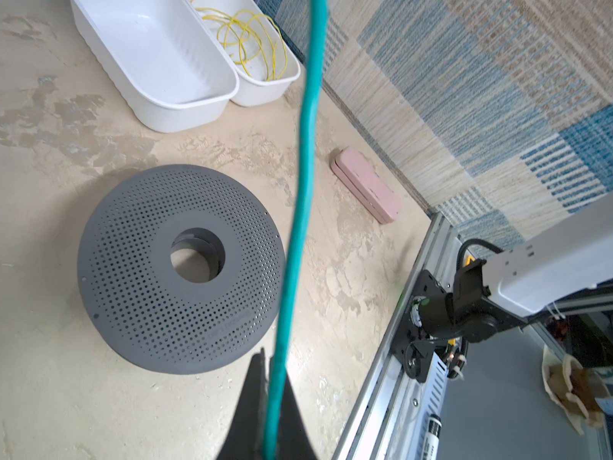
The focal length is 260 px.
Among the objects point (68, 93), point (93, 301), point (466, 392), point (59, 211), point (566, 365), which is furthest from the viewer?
point (566, 365)

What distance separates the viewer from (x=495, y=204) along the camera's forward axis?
64.6 cm

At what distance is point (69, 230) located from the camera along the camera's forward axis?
0.24m

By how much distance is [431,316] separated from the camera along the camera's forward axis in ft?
1.44

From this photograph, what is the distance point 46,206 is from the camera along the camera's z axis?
0.23 metres

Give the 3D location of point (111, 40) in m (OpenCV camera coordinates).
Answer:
(-0.300, -0.273, 0.348)

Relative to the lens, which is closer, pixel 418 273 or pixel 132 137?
pixel 132 137

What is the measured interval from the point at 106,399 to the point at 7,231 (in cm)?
17.9

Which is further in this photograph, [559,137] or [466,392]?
[559,137]

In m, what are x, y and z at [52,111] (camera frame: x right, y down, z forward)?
(-0.313, -0.137, 0.270)

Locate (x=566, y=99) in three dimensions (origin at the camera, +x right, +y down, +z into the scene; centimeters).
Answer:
(43.6, -21.0, 50.6)

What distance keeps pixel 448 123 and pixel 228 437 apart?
686 millimetres

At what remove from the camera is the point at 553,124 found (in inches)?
20.89

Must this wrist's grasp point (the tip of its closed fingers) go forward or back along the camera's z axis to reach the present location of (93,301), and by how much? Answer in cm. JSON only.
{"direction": "forward", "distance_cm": 8.9}

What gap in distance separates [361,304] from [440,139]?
0.42 metres

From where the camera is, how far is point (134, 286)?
20.3cm

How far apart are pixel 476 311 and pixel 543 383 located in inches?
16.92

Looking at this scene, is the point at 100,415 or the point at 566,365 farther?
the point at 566,365

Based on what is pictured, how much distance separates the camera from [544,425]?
1.901 ft

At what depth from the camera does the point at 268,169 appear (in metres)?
0.43

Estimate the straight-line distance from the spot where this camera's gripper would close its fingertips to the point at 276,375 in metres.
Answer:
0.02

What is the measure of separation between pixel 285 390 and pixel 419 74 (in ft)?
2.19

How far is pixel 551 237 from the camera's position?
12.19 inches

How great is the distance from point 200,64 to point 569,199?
73.1 centimetres

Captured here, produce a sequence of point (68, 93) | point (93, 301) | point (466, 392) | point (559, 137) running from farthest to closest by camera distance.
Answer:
point (559, 137), point (466, 392), point (68, 93), point (93, 301)

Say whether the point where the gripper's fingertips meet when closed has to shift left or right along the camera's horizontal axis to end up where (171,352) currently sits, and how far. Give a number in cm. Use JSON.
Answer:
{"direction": "left", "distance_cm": 9.9}

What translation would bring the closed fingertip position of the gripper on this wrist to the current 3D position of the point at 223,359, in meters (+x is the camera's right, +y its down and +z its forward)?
(-0.061, 0.060, 0.131)
